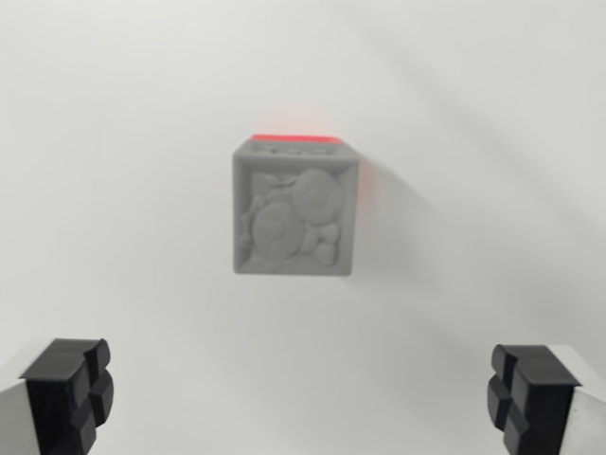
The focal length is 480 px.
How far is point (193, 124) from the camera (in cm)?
29.7
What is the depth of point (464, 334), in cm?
33.9
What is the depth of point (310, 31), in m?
0.282
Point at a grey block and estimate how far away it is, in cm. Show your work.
Pixel: (295, 182)
Endpoints: (234, 204), (355, 206)
Apparent size = √((355 - 234)² + (206 - 204)²) = 121 px
True size ≈ 5.2 cm
Depth = focal length · true size / apparent size = 480 · 5.2 / 121 = 20.6 cm
